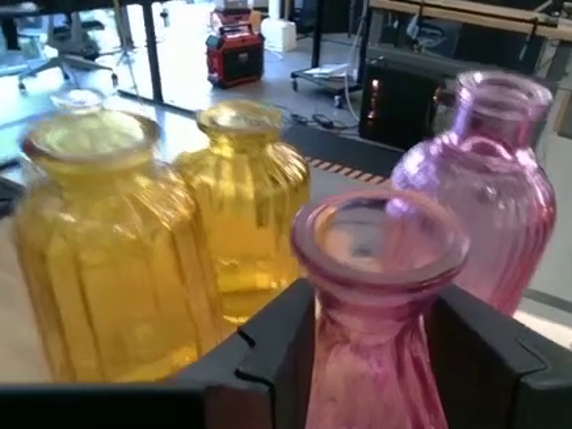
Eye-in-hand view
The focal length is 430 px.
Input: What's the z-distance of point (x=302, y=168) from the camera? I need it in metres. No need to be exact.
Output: about 0.19m
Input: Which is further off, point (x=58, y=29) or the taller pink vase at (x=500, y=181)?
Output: point (x=58, y=29)
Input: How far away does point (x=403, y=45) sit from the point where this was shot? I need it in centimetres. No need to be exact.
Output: about 318cm
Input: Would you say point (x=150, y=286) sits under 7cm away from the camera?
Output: no
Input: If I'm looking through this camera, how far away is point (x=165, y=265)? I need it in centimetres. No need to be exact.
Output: about 14cm
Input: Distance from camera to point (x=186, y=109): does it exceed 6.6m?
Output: no
